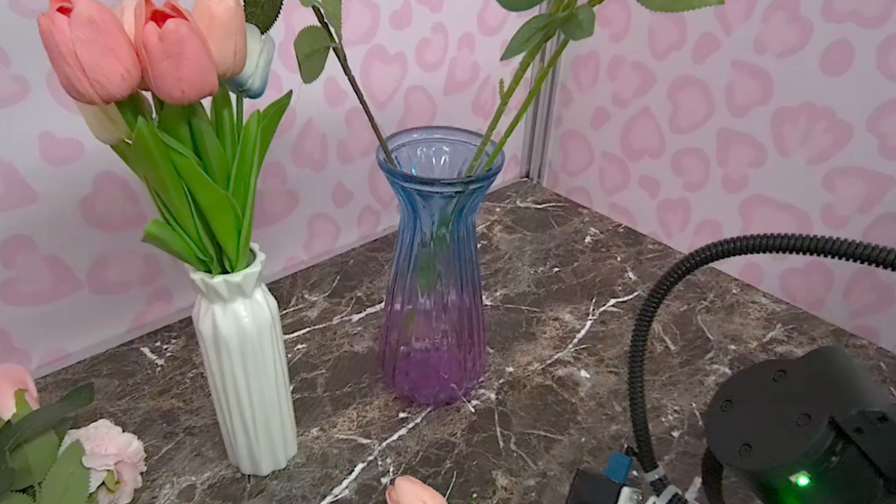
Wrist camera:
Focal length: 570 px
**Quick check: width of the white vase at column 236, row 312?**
roughly 0.057 meters

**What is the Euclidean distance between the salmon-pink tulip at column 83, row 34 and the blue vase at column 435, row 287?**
roughly 0.294 meters

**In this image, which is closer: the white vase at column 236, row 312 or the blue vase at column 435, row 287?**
the white vase

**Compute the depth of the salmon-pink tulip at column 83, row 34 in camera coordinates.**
roughly 0.254 meters

